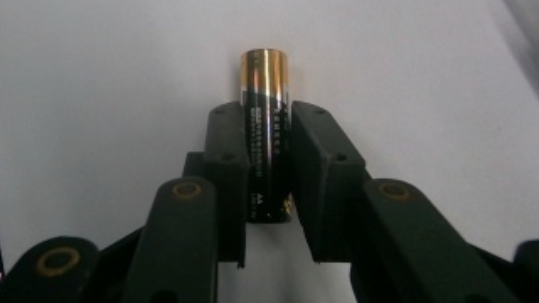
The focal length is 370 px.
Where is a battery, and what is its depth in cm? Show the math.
Position in the image: (263, 69)
Endpoints: (263, 49), (268, 221)
Size in pixels = √((268 - 263)² + (221 - 49)²) = 172 px
True size ≈ 4.3 cm
Depth = focal length · true size / size in pixels = 370 · 4.3 / 172 = 9.2 cm
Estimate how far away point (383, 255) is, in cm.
6.0
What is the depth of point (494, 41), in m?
0.117
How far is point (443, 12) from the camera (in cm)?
11.9
